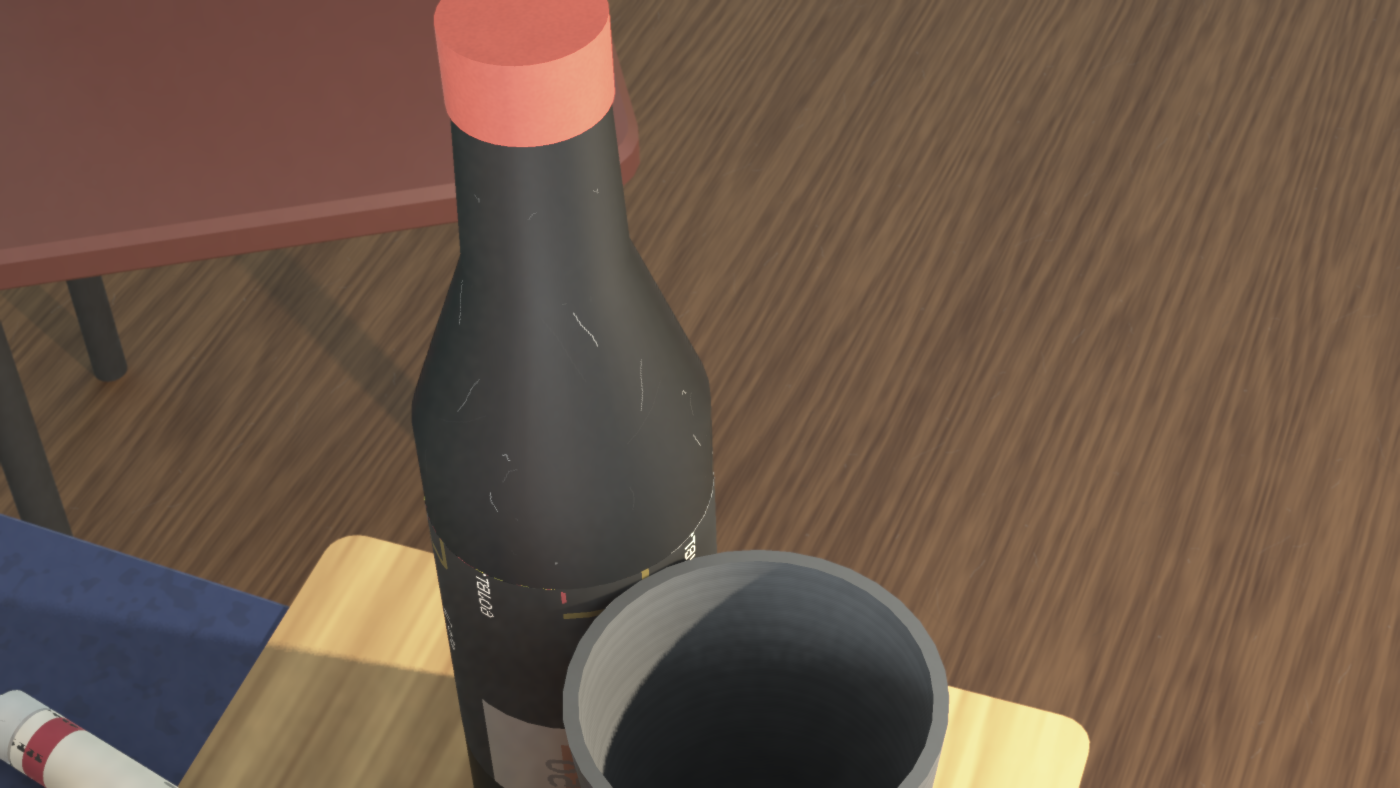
larger camera distance pixel column 629, row 6 or pixel column 691, row 389 = pixel column 629, row 6
depth at the bottle near column 547, row 382 (cm) = 41.6
pixel column 687, row 739 depth estimate (cm) = 47.7
nearest pick (pixel column 531, row 289, pixel column 319, row 149) = pixel column 531, row 289
